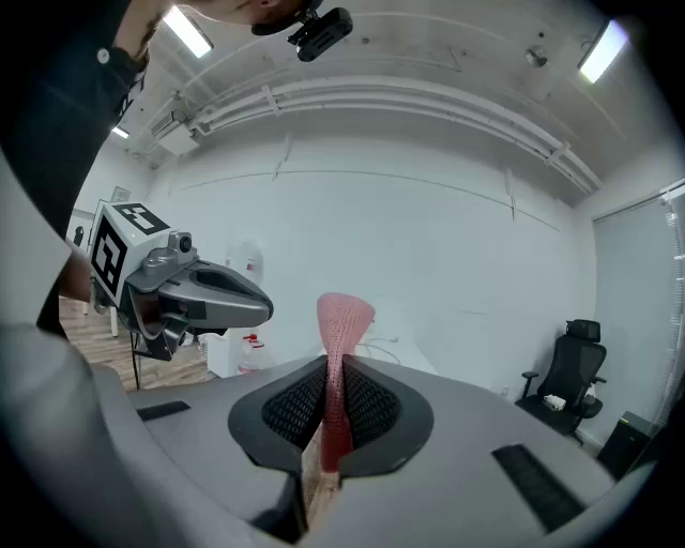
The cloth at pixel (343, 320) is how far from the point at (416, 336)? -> 1.35 m
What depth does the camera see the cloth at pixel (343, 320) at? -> 0.12 m
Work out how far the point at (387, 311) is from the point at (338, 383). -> 1.27 m
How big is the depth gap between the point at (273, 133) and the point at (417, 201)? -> 0.37 m
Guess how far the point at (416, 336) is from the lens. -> 1.22 m
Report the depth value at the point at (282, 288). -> 1.48 m
